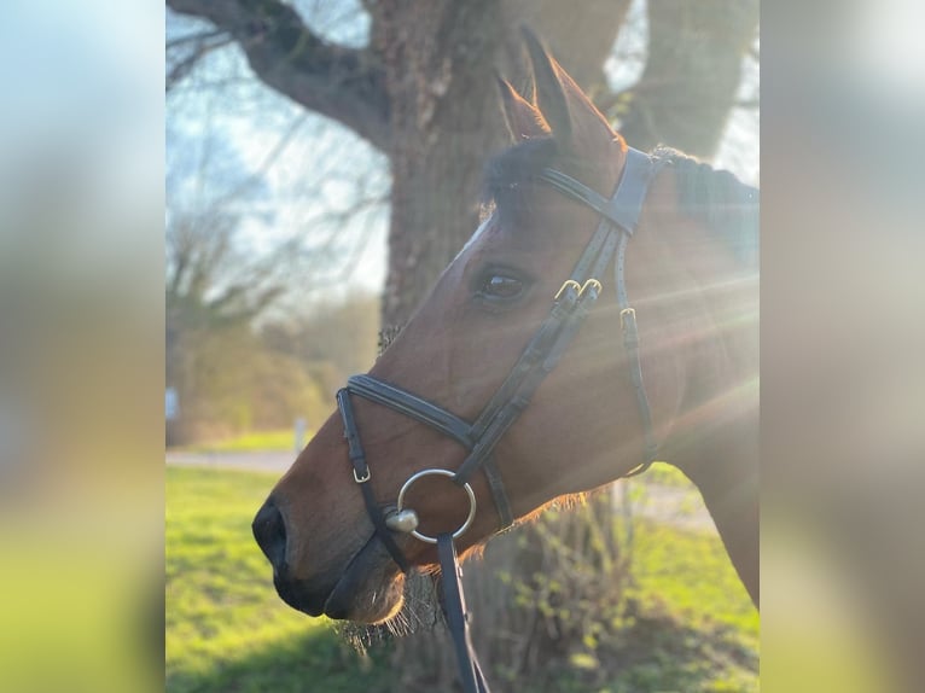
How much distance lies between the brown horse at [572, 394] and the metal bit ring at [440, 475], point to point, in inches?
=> 6.3
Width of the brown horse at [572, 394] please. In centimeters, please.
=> 64.8
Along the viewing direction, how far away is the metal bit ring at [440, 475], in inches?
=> 36.9
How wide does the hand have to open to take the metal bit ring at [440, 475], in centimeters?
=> 8.1
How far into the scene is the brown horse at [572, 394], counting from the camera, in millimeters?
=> 942
